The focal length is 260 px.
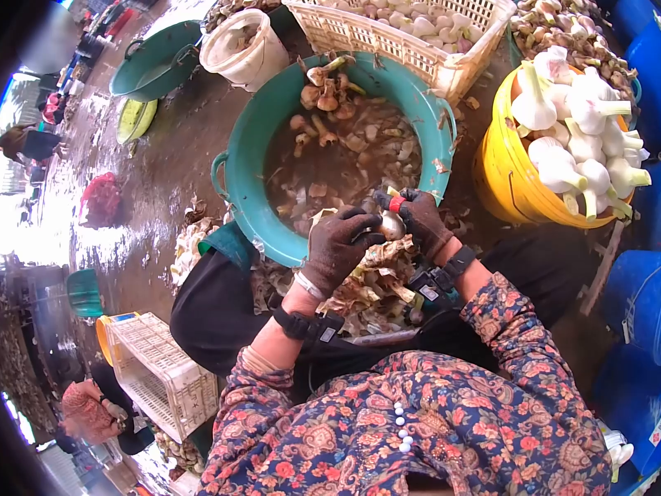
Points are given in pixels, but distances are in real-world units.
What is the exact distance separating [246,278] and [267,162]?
0.337m

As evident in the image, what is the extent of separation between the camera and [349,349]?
1.388ft

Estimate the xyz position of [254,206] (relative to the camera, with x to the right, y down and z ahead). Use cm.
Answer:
(-19.8, -10.7, 63.8)

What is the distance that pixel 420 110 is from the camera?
511 millimetres

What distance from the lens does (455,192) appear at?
0.610m

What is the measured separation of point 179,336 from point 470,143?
834 millimetres

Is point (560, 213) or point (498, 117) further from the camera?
point (498, 117)

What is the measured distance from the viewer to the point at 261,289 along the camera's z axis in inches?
29.71

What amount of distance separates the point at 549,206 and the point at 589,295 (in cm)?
38.9

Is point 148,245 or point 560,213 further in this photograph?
point 148,245

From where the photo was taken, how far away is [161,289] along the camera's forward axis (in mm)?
1011

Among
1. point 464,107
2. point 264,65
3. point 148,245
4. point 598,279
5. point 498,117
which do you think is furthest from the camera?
point 148,245

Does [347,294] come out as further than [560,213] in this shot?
Yes

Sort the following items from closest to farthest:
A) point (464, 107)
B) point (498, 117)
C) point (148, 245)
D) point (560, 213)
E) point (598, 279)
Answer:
point (560, 213)
point (498, 117)
point (598, 279)
point (464, 107)
point (148, 245)

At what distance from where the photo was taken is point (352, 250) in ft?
1.102

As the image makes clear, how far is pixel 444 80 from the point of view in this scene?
433 millimetres

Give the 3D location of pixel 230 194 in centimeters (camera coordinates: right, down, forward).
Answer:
(-25.9, -13.7, 61.2)

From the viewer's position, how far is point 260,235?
0.599 meters

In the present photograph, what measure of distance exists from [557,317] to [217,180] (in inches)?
30.93

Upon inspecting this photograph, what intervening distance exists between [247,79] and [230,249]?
55.4cm

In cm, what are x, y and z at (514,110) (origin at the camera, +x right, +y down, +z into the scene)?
(24.6, -19.4, 24.4)

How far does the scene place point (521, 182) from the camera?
0.293 m

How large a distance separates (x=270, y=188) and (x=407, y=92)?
44.2 centimetres
